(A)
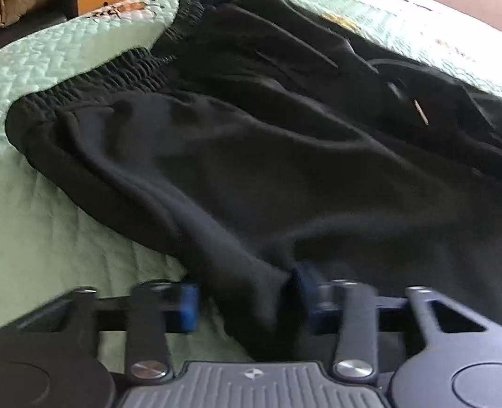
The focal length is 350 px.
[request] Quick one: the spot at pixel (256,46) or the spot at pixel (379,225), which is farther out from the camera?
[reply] spot at pixel (256,46)
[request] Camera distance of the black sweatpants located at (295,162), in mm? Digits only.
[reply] 201
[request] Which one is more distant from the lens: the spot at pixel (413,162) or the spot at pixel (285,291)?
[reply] spot at pixel (413,162)
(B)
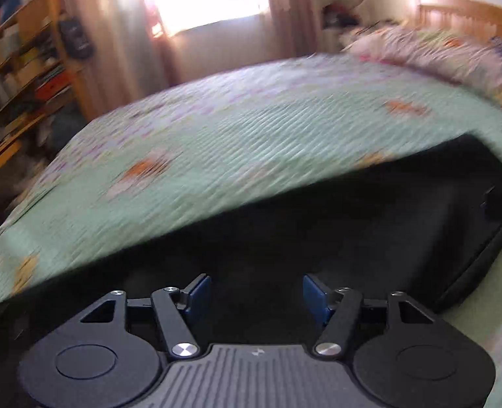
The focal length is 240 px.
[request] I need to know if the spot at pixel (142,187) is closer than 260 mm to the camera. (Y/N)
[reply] N.
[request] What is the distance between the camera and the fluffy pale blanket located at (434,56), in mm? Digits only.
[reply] 659
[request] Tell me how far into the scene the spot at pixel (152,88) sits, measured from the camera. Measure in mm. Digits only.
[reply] 1726
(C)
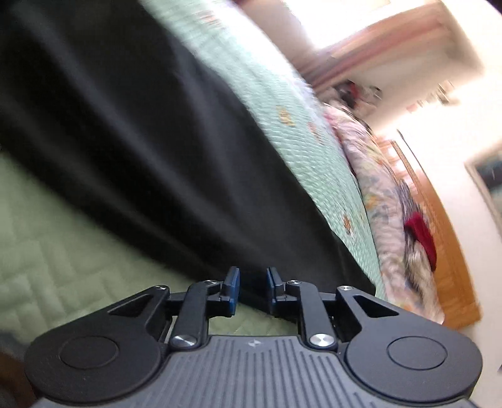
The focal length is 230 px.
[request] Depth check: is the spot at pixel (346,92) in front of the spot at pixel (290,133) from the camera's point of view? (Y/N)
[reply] N.
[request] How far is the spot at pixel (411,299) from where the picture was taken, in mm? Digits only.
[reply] 812
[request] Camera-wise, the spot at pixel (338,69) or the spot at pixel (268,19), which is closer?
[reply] spot at pixel (268,19)
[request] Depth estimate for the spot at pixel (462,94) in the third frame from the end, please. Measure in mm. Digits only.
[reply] 255
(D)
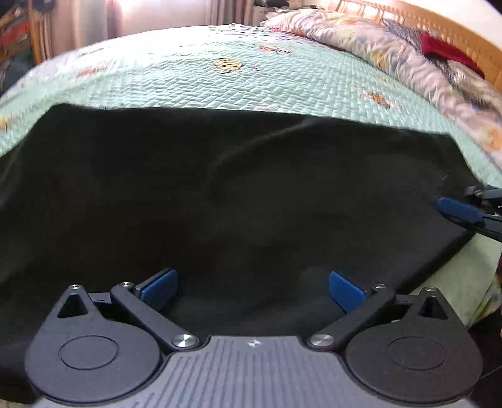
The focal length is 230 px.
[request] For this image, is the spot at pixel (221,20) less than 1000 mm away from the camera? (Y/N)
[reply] N.
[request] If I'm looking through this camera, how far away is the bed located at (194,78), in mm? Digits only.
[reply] 388
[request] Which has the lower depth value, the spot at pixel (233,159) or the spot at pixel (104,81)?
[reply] spot at pixel (233,159)
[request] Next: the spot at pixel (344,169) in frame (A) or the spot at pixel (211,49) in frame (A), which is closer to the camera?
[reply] spot at pixel (344,169) in frame (A)
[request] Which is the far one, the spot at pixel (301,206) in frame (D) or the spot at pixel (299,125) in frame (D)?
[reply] spot at pixel (299,125) in frame (D)
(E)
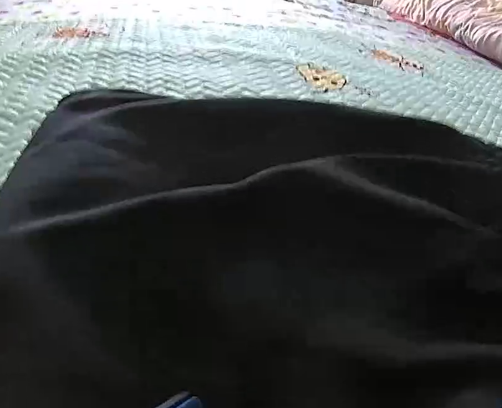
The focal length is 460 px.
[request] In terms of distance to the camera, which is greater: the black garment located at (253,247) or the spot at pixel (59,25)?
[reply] spot at pixel (59,25)
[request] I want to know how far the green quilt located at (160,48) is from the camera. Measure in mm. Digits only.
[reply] 657
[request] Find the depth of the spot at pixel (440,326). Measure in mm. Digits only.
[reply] 183
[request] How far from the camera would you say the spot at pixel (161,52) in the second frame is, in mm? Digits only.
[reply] 1633
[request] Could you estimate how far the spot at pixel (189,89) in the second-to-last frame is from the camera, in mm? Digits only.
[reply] 350
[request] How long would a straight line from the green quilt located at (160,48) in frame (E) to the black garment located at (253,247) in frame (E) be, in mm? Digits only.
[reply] 538
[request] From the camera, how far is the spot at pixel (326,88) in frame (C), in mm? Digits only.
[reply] 2249
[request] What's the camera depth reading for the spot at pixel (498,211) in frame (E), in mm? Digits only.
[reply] 241
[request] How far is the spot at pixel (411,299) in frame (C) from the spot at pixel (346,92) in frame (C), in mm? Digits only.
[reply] 2222
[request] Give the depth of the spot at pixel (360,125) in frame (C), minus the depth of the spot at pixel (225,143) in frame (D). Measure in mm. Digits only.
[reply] 1450
